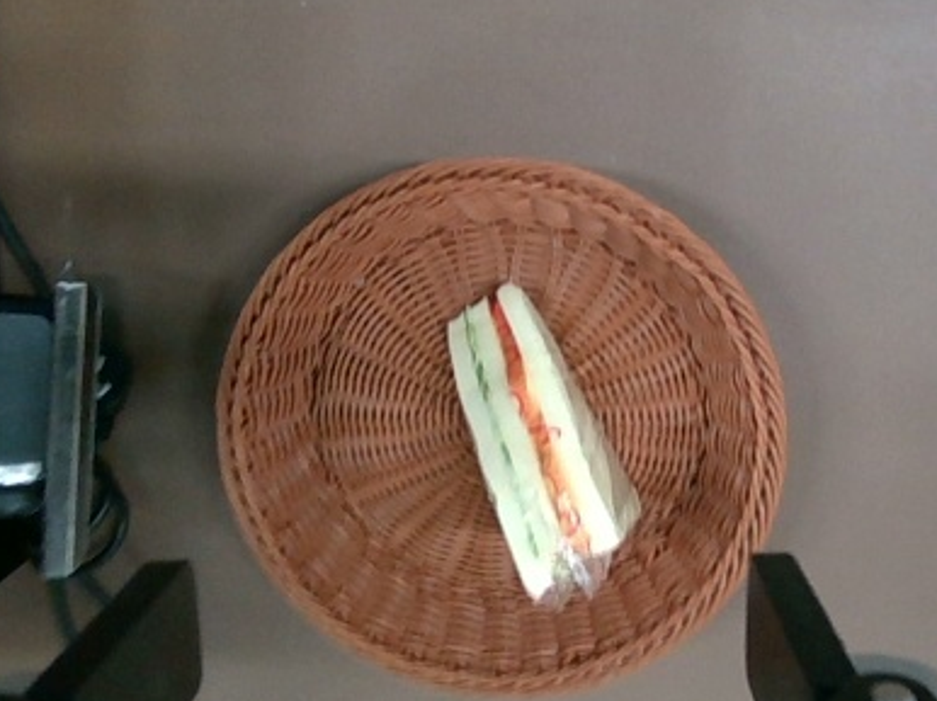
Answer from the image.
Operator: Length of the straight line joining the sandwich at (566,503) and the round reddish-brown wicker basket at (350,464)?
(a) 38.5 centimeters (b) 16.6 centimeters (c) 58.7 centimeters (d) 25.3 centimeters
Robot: (b)
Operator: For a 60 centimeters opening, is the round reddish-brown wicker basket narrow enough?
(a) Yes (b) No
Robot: (a)
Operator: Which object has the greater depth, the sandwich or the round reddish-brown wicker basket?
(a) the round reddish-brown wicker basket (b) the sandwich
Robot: (a)
